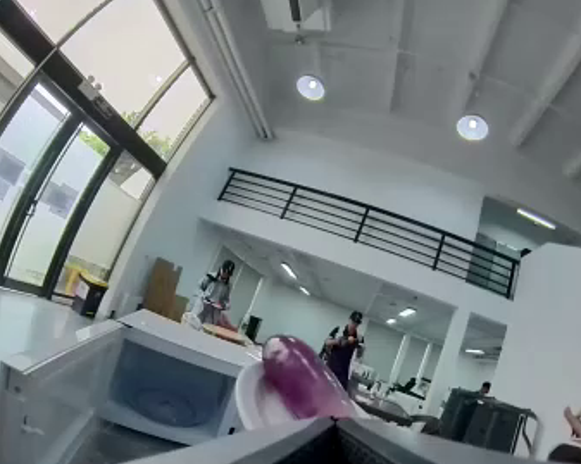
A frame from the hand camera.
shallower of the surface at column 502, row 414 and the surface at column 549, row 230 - The surface at column 502, row 414.
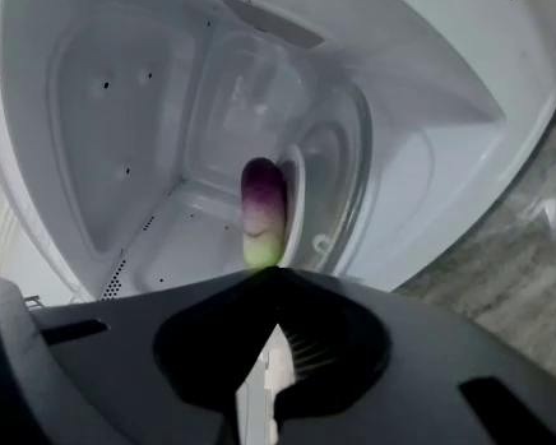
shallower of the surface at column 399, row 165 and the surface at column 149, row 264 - The surface at column 399, row 165.
